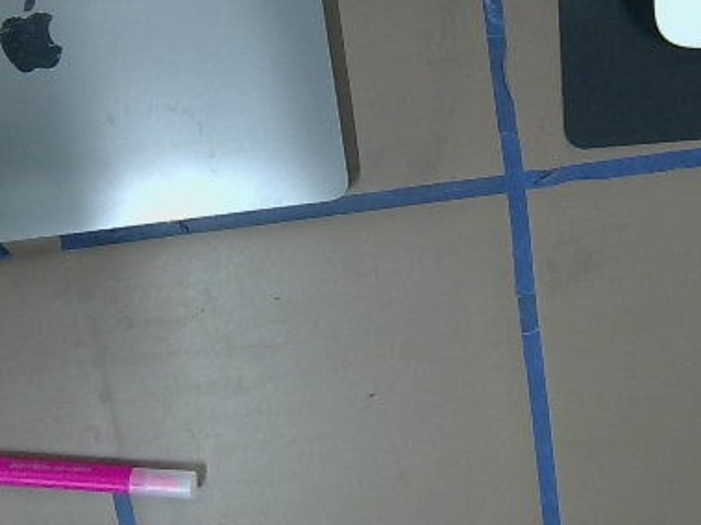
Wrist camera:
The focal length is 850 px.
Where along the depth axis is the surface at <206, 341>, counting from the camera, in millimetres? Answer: 493 millimetres
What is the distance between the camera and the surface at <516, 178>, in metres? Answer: 0.454 metres
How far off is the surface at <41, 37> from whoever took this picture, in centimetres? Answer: 46.0 centimetres
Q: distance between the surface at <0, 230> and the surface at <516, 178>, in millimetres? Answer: 280 millimetres
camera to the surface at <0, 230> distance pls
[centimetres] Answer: 48.4 centimetres
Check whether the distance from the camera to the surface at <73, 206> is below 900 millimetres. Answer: Yes
